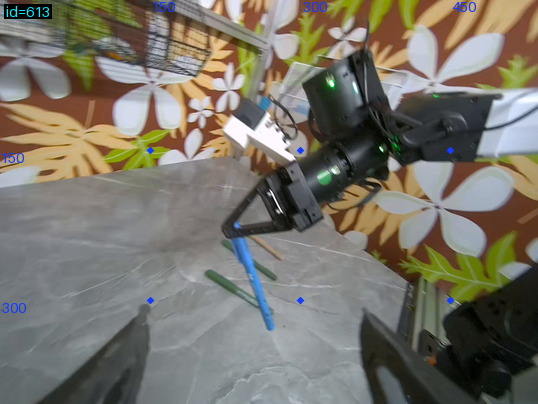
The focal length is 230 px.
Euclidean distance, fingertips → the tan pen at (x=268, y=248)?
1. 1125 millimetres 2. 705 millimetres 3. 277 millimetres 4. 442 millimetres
4. 442 millimetres
